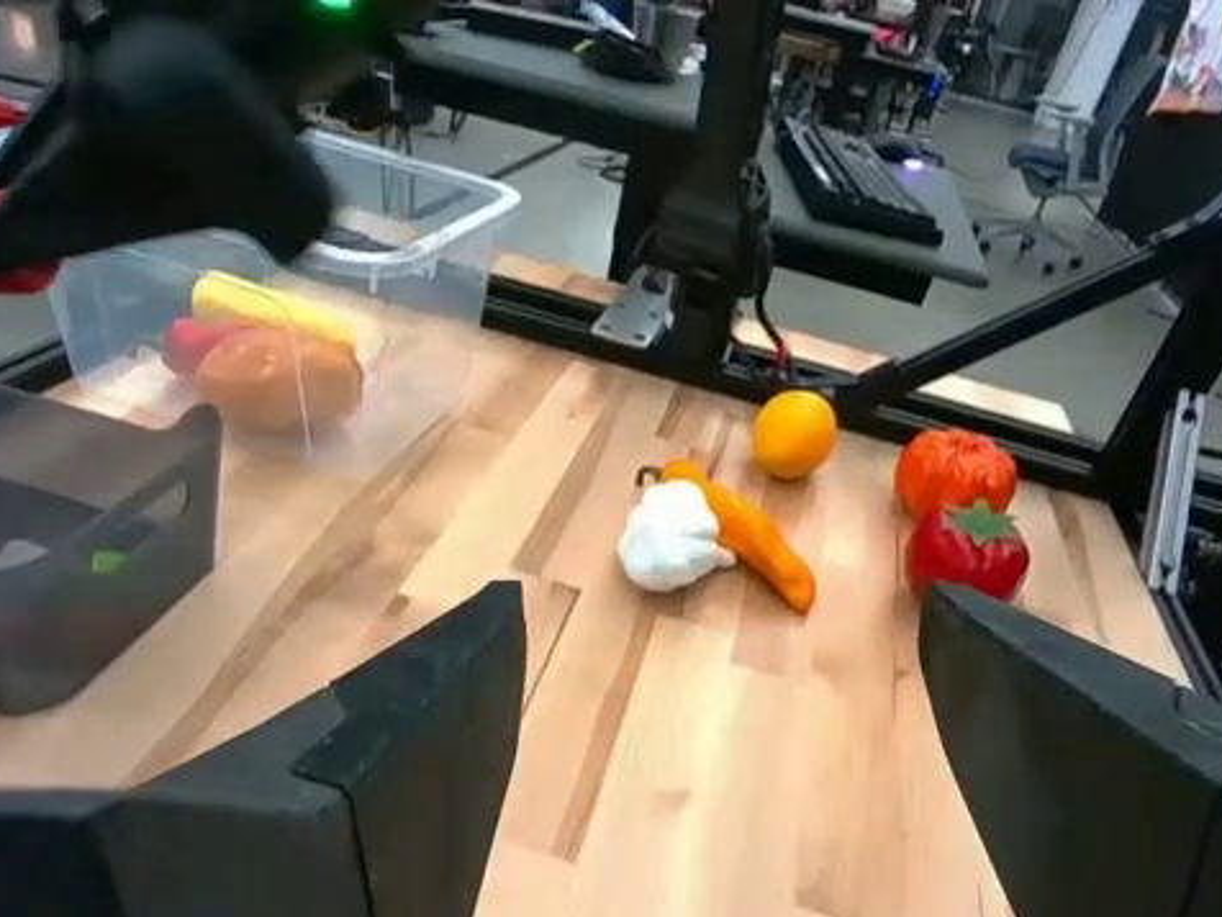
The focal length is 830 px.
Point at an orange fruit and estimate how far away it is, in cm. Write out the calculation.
Location: (794, 425)
Edge pixels: (794, 391), (794, 479)
Apparent span = 479 − 391 = 88 px
Real span ≈ 6.2 cm
Depth = focal length × real span / apparent span = 830 × 6.2 / 88 = 58.5 cm
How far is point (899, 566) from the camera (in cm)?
53.7
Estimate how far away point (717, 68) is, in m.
0.556
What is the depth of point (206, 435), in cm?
38.1
